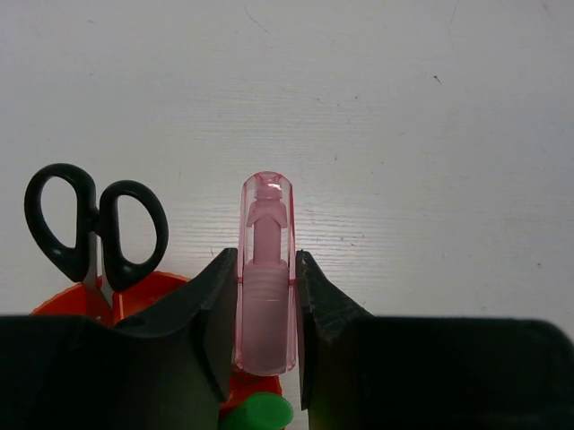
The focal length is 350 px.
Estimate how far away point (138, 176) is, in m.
0.293
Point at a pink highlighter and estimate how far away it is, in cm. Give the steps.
Location: (265, 324)
Edge pixels: (265, 172), (265, 375)
Apparent size = 375 - 172 = 203 px
Real size ≈ 8.1 cm
Depth = focal length · real size / apparent size = 350 · 8.1 / 203 = 14.0 cm
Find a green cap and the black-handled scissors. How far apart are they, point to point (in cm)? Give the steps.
Green cap: pixel (265, 411), depth ≈ 16.0 cm
Black-handled scissors: pixel (76, 262), depth ≈ 16.7 cm
Offset in the image plane ≈ 11.3 cm
Depth offset = 16.7 - 16.0 = 0.7 cm
Total distance = √(offset in the image plane² + depth offset²) = √(11.3² + 0.7²) = 11.3 cm
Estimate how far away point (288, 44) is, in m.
0.341
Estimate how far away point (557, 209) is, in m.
0.326
